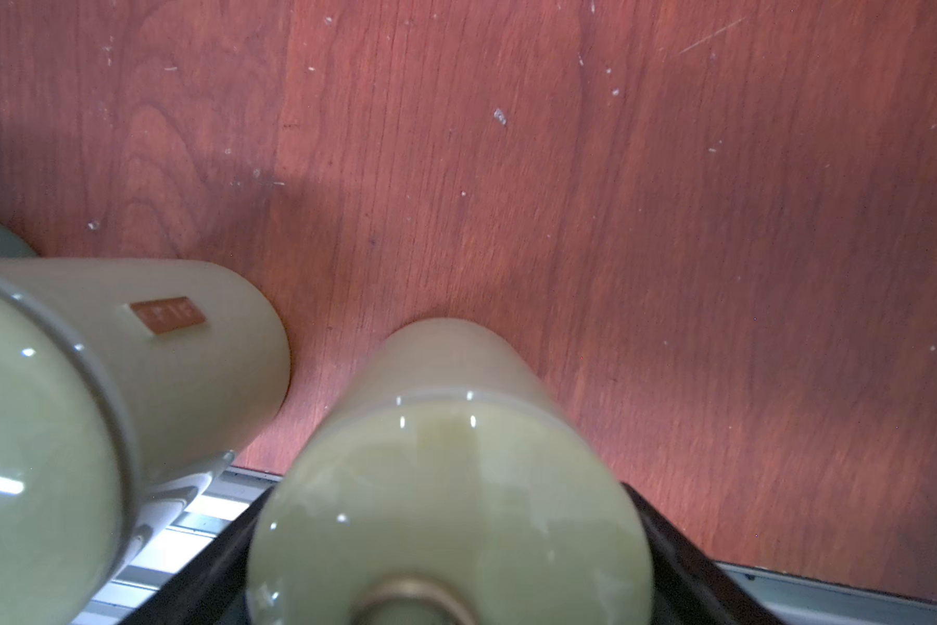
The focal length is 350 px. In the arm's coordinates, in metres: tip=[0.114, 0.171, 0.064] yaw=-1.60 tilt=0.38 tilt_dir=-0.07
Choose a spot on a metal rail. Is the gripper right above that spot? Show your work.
Metal rail: at (203, 513)
Going straight down, the gripper lands at: (450, 420)
Offset right in the picture ~ -0.108 m
Offset up in the picture ~ -0.039 m
Picture right, in the arm's axes = (cos(yaw), sin(yaw)) = (cos(-1.60), sin(-1.60)) = (-0.029, -1.000)
Picture up, in the arm's axes = (-sin(yaw), cos(yaw)) = (1.000, -0.029)
Move = offset right * picture right + offset up * picture up = -0.108 * (-0.029, -1.000) + (-0.039) * (1.000, -0.029) = (-0.036, 0.109) m
Target = tip + move = (0.114, 0.171) + (-0.036, 0.109) = (0.078, 0.280) m
Distance to move = sqrt((-0.036)**2 + 0.109**2) = 0.115 m
Lined up (within 0.02 m)? 0.115 >= 0.02, so no
